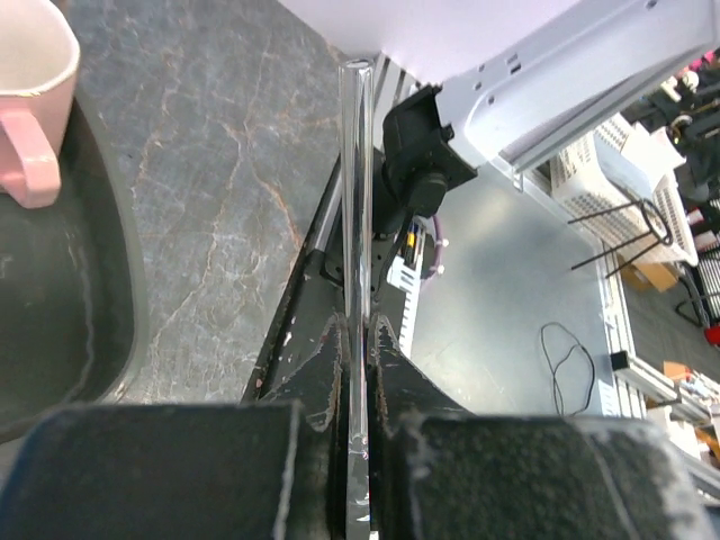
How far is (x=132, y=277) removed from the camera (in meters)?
0.254

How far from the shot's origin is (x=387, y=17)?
0.605 meters

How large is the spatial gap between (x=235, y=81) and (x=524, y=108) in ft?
0.963

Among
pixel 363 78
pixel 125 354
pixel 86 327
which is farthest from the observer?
pixel 86 327

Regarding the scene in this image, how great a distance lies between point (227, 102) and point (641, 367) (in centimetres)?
68.8

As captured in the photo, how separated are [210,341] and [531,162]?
0.608 m

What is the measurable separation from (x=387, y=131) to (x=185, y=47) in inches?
8.86

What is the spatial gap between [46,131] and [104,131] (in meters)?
0.041

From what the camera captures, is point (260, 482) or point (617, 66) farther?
point (617, 66)

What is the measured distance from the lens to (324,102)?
527mm

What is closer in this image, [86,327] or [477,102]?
[86,327]

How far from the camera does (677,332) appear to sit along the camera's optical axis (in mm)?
2897

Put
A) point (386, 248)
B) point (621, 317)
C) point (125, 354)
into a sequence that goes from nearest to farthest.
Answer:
point (125, 354) → point (386, 248) → point (621, 317)

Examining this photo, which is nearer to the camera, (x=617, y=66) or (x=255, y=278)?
(x=617, y=66)

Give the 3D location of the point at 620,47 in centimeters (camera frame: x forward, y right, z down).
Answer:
(28.7, 16.8, -14.8)

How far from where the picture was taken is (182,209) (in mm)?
361

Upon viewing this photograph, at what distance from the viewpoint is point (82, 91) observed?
0.933ft

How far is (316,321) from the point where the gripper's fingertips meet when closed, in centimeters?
24.6

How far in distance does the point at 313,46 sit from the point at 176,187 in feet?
0.998

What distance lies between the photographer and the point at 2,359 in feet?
0.824

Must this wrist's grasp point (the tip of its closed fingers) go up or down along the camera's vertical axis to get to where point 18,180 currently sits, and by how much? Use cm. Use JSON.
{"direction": "up", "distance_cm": 7.2}

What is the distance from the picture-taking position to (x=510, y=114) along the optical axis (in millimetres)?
333

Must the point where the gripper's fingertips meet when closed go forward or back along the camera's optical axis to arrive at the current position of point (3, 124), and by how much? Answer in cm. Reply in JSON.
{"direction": "forward", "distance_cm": 6.2}

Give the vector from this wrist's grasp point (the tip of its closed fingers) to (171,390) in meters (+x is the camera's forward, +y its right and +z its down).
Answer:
(0.151, -0.132, 0.063)

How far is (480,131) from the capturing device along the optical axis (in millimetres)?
345

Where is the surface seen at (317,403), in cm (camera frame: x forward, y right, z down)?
(7.8, -0.9, 2.3)

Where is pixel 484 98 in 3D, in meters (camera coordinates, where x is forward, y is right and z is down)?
(0.332, 0.089, -0.131)
